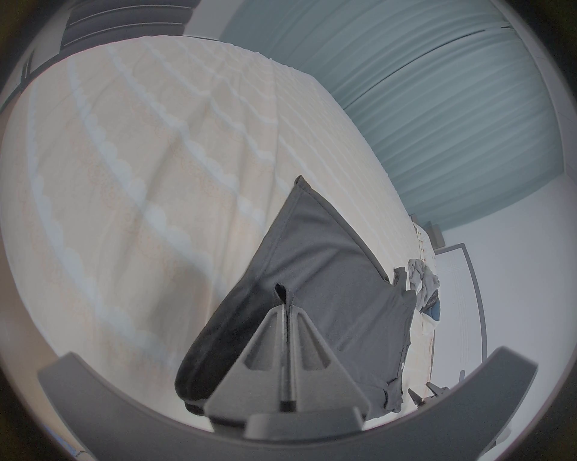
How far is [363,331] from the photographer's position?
219 millimetres

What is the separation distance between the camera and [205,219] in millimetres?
130

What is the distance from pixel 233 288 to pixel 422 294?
74.3 centimetres

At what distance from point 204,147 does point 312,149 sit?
0.231m

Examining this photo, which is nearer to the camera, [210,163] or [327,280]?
[210,163]

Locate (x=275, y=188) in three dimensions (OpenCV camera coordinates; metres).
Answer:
(-0.016, -0.054, 0.199)

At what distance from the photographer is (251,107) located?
8.82 inches

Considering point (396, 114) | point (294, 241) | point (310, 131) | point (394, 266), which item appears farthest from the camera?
point (396, 114)

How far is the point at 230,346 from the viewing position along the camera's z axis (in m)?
0.100

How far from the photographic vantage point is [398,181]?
1299 millimetres

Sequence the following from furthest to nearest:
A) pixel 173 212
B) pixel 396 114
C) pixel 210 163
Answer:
pixel 396 114 > pixel 210 163 > pixel 173 212

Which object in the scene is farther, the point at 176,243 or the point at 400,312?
the point at 400,312

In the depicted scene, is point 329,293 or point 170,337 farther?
point 329,293

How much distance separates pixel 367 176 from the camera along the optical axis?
1.794ft

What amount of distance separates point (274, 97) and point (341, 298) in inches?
15.95

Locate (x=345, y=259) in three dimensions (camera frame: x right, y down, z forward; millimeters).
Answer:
(93, 48, 243)

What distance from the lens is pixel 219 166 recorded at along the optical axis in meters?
0.154

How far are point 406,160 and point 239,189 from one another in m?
1.613

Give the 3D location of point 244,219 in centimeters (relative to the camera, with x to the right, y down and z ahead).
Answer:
(-4.4, -1.1, 15.7)

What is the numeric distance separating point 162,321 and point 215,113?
0.241m

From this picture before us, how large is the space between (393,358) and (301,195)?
1.527ft

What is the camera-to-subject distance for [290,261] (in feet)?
0.554

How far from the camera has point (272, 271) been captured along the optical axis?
152mm
